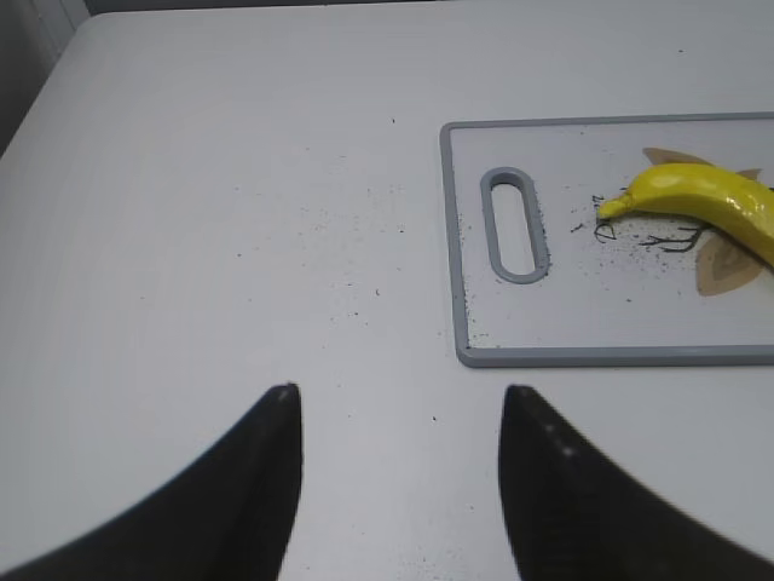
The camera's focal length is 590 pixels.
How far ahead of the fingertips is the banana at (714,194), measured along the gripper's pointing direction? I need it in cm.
Around 29.3 cm to go.

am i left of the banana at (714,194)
yep

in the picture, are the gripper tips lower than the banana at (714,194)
Yep.

